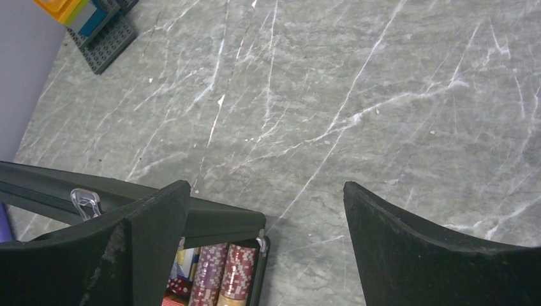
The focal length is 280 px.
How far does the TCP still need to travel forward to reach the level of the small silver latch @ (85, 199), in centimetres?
Roughly 1.4 centimetres.
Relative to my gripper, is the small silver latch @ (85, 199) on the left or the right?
Left.
